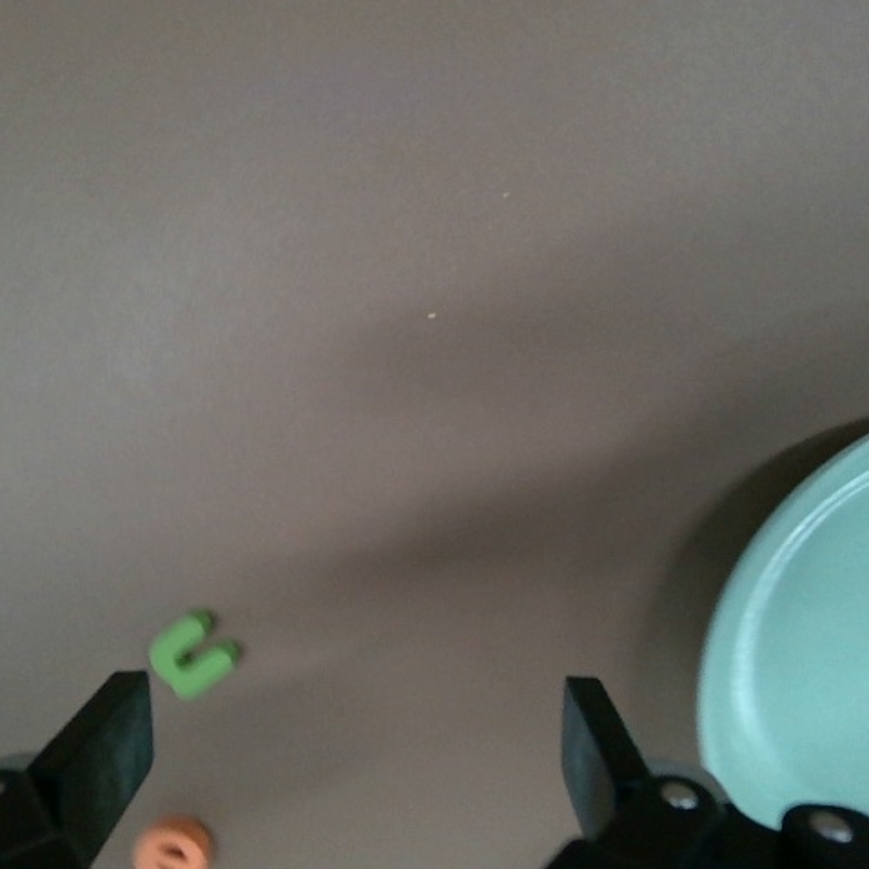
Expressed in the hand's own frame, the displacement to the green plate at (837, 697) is 0.16 metres right, 0.04 metres down and 0.08 metres forward.
